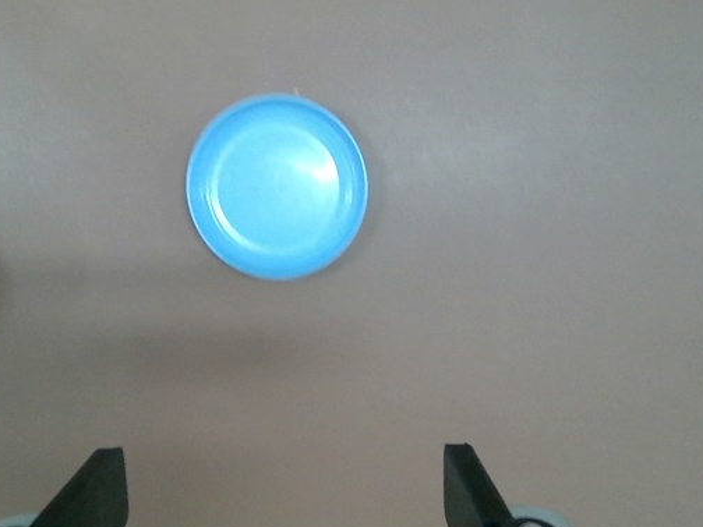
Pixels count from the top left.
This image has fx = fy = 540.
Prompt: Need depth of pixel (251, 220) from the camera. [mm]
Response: approx. 601 mm

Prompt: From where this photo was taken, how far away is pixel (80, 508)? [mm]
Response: approx. 117 mm

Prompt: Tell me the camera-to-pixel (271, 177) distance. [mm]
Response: approx. 598 mm

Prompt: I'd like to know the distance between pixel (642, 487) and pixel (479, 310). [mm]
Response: approx. 291 mm

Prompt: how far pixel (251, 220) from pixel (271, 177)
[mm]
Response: approx. 53 mm

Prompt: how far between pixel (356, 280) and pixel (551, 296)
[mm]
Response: approx. 223 mm

